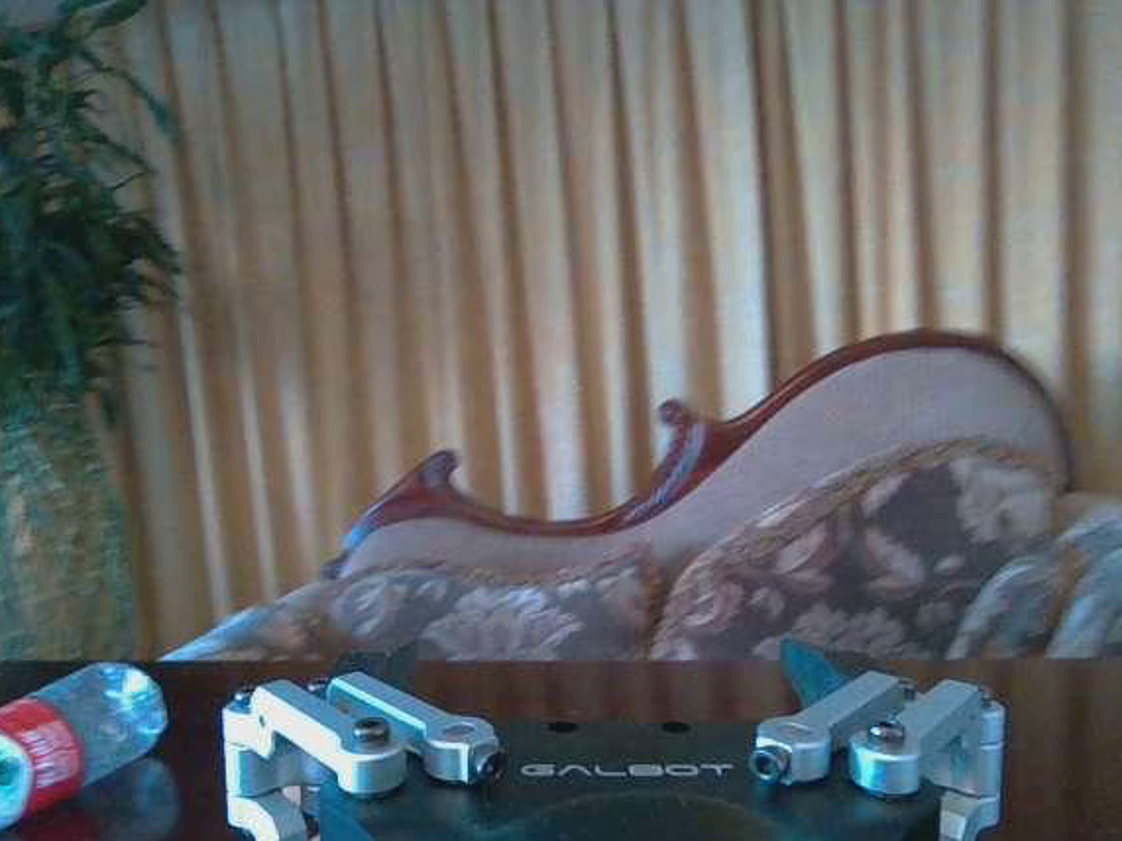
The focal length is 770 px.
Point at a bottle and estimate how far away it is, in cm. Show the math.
Pixel: (28, 755)
Opposite edges: (16, 700), (63, 796)
Apparent span = sqrt((63 - 16)^2 + (796 - 700)^2) = 107 px
Physical span ≈ 6.3 cm
Distance = focal length * physical span / apparent span = 770 * 6.3 / 107 = 45.3 cm
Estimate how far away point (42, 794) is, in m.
0.423
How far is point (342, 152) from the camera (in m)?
2.372
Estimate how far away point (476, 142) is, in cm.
228.6
